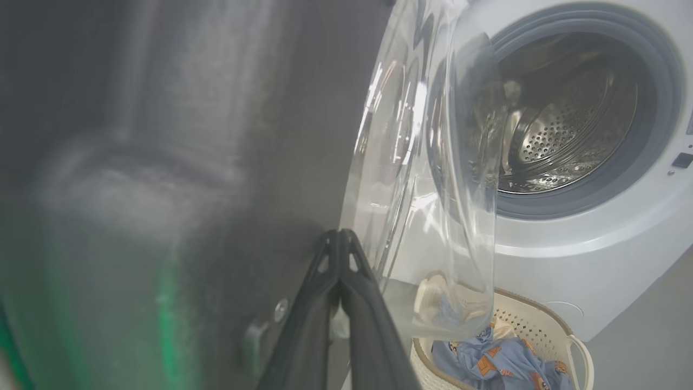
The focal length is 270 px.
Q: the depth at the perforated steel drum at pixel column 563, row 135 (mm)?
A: about 422 millimetres
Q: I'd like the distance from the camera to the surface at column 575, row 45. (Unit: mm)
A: about 342 millimetres
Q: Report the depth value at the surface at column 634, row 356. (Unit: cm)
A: about 56.1 centimetres
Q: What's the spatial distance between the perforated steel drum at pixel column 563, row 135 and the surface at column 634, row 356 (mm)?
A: about 582 millimetres
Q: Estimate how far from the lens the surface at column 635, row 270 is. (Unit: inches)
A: about 17.8 inches
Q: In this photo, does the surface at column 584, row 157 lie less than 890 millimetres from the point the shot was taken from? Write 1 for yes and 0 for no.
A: 1
